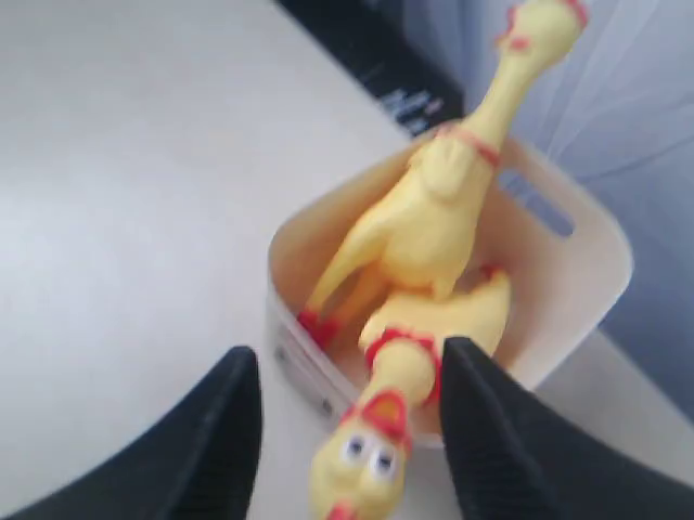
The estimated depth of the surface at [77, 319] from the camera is 0.40 meters.
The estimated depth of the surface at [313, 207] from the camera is 0.36 meters.
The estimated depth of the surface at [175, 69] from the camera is 0.53 meters.
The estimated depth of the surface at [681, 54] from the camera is 0.45 meters.
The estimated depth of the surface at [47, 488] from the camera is 0.35 meters.
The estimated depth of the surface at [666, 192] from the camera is 0.51 meters.
